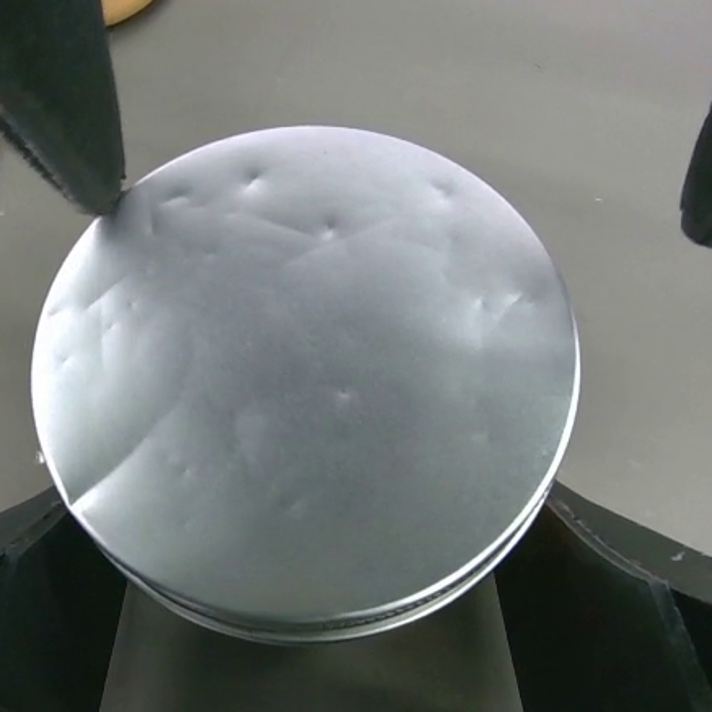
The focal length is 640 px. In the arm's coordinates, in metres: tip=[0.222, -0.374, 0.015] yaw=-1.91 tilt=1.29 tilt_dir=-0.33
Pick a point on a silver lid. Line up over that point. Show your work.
Silver lid: pixel (305, 375)
Going straight down, the gripper lands at: (308, 457)
Offset right in the image ≈ 0.001 m
Offset up in the image ≈ -0.007 m (measured parallel to the ground, though from here the point appears above the landing spot)
Image right, in the arm's axes = (cos(yaw), sin(yaw)) = (cos(-1.91), sin(-1.91)) = (-0.333, -0.943)
Image up, in the arm's axes = (-sin(yaw), cos(yaw)) = (0.943, -0.333)
Move = offset right × image right + offset up × image up = 0.001 × (-0.333, -0.943) + (-0.007) × (0.943, -0.333) = (-0.007, 0.001) m
New position = tip + move = (0.222, -0.374) + (-0.007, 0.001) = (0.215, -0.373) m
Length of the move = √((-0.007)² + 0.001²) = 0.007 m
Lined up before moving (within 0.02 m)? 0.007 < 0.02, so yes
